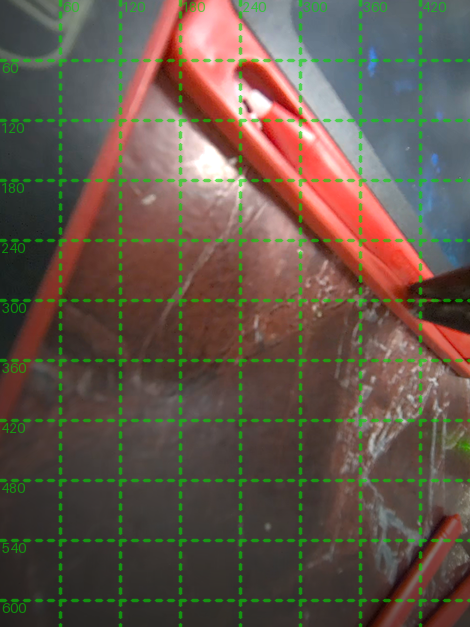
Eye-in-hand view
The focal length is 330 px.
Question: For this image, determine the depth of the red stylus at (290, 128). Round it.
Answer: 6 cm

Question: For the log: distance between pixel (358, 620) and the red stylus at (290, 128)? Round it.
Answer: 13 cm

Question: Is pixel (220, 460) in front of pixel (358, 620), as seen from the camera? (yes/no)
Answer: yes

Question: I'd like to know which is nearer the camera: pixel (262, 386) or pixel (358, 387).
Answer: pixel (262, 386)

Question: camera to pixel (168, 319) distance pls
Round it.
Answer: 6 cm

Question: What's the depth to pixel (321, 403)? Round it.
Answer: 8 cm

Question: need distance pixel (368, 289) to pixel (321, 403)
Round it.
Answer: 3 cm

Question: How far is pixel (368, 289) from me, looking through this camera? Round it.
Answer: 9 cm

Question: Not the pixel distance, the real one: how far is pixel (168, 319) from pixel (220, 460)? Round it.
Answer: 3 cm

